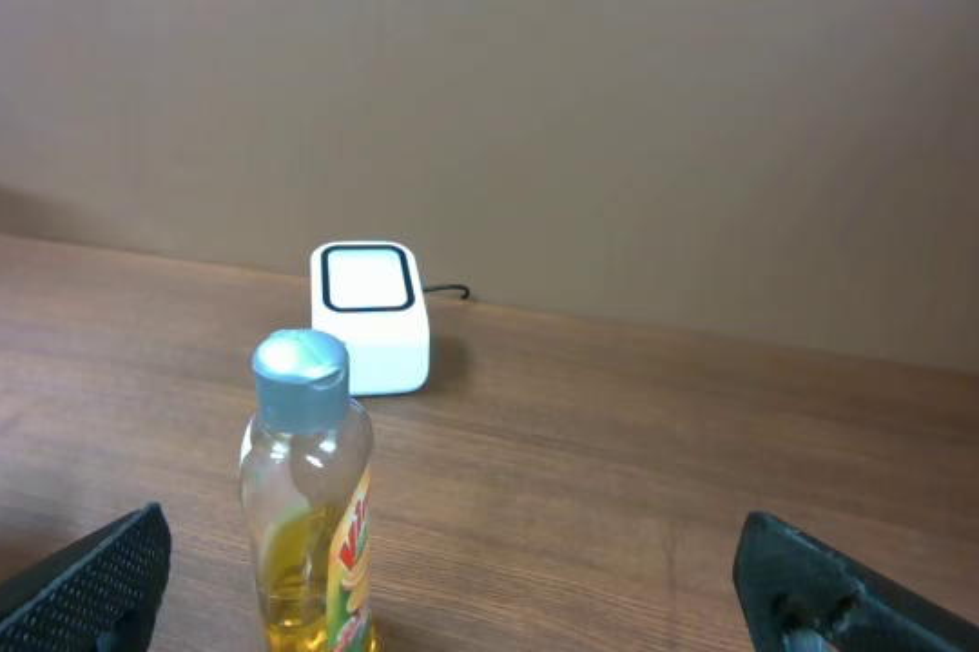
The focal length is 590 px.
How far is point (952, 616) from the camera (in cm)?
6.2
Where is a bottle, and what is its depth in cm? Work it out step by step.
Location: (309, 527)
Endpoints: (240, 491), (367, 490)
Size in pixels = √((367 − 240)² + (491 − 490)²) = 127 px
Physical size ≈ 4.3 cm
Distance = focal length × physical size ÷ size in pixels = 590 × 4.3 ÷ 127 = 20.0 cm
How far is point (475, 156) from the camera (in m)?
0.58
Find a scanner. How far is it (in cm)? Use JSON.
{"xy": [368, 317], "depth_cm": 45.3}
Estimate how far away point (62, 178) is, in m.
0.70
